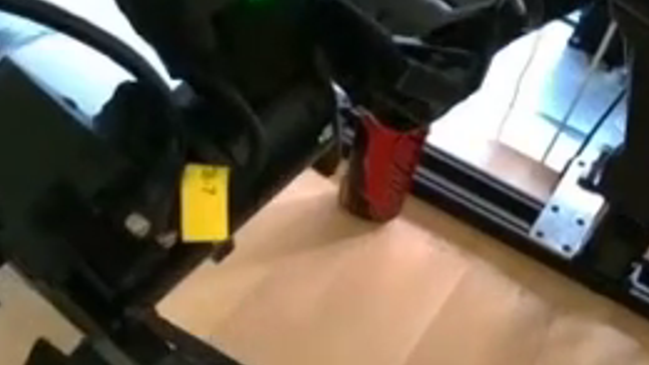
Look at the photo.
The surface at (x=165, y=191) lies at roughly 28.3cm from the camera.
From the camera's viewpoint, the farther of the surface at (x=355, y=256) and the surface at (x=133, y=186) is the surface at (x=355, y=256).
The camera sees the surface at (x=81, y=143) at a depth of 28.3cm.
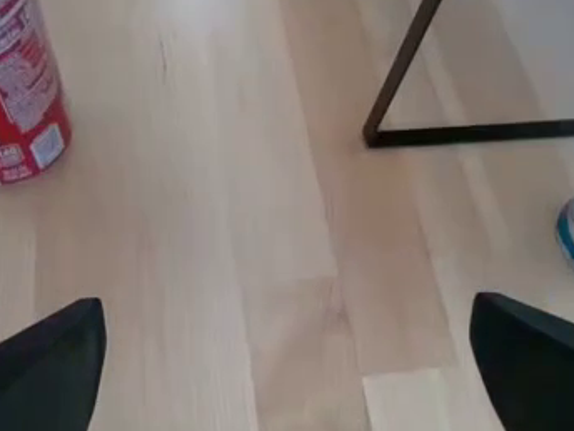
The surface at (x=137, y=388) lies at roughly 21.9cm from the camera.
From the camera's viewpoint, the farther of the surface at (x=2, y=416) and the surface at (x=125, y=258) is the surface at (x=125, y=258).
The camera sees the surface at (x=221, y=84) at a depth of 30.3cm.
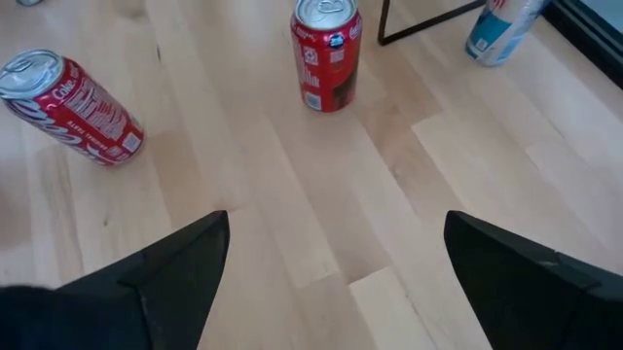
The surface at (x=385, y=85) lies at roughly 38.1cm from the camera.
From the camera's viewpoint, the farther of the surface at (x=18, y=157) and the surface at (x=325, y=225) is the surface at (x=18, y=157).
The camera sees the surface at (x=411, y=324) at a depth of 27.9cm.
